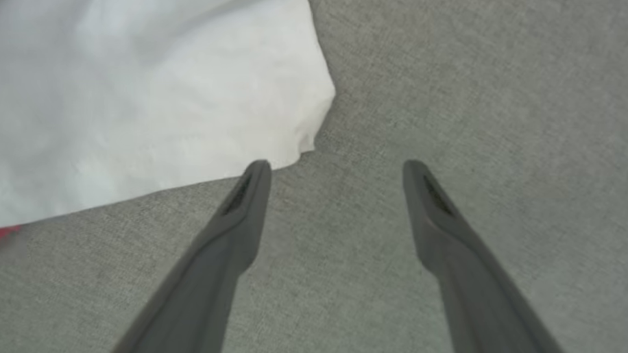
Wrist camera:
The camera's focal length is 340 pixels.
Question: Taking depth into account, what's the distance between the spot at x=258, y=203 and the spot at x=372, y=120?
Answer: 6.5 centimeters.

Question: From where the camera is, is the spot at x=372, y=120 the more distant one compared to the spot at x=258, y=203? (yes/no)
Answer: Yes.

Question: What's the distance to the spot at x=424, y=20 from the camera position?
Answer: 12.9 centimeters.

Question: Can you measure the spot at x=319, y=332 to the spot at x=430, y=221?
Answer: 10.5 centimeters.

